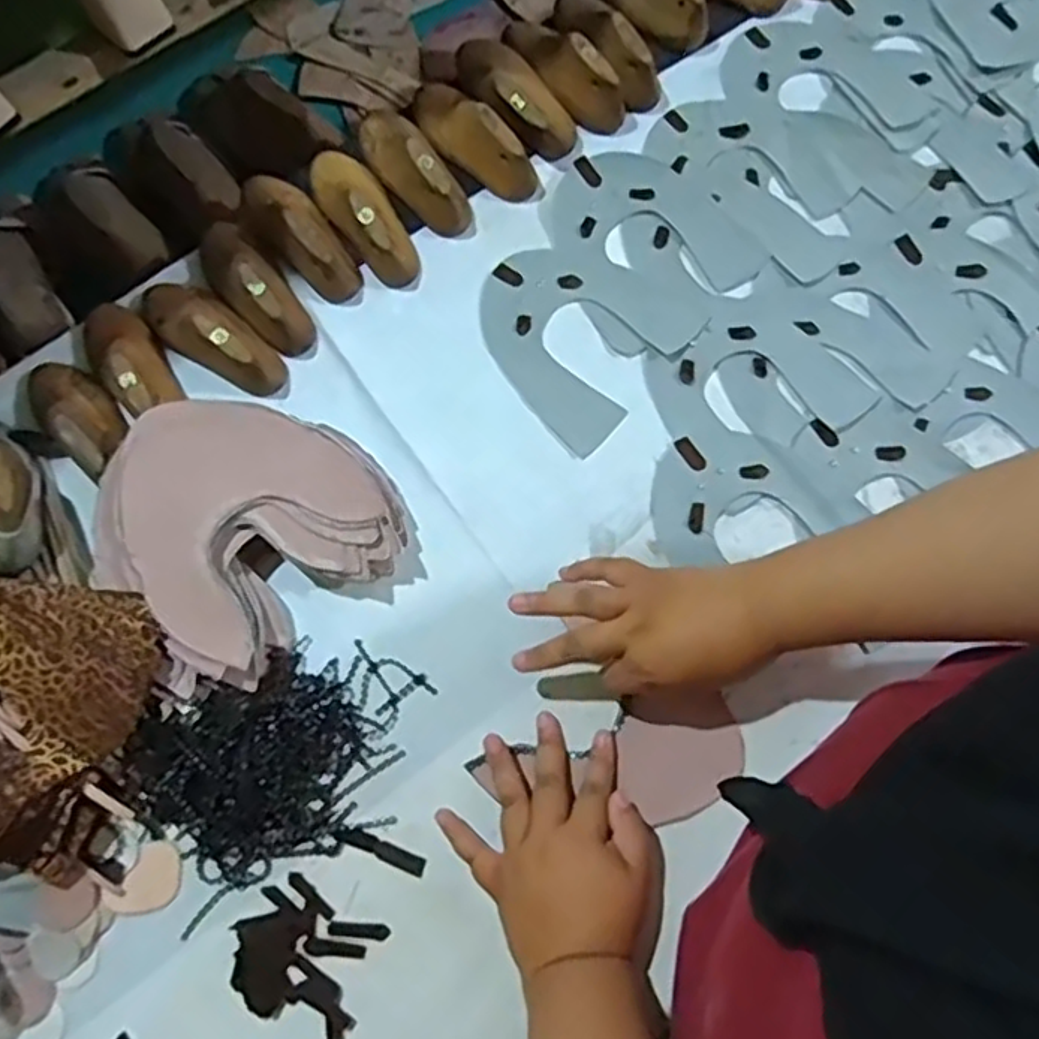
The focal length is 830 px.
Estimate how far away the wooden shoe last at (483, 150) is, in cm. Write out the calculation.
Endpoints: (422, 87), (532, 198)
Actual span ~ 13.0 cm
Apparent span = sqrt((532 - 422)**2 + (198 - 87)**2) = 156 px
Distance = focal length * actual span / apparent span = 830 * 13.0 / 156 = 69.2 cm
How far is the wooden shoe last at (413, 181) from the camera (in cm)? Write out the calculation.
Endpoints: (367, 113), (461, 235)
Actual span ~ 12.8 cm
Apparent span = sqrt((461 - 367)**2 + (235 - 113)**2) = 154 px
Distance = focal length * actual span / apparent span = 830 * 12.8 / 154 = 69.0 cm
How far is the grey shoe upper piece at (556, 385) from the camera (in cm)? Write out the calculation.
Endpoints: (564, 257), (566, 450)
Actual span ~ 15.6 cm
Apparent span = sqrt((566 - 564)**2 + (450 - 257)**2) = 193 px
Distance = focal length * actual span / apparent span = 830 * 15.6 / 193 = 67.1 cm
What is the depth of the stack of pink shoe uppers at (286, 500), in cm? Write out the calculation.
Endpoints: (93, 545), (416, 545)
Actual span ~ 23.3 cm
Apparent span = 416 - 93 = 323 px
Distance = focal length * actual span / apparent span = 830 * 23.3 / 323 = 59.9 cm
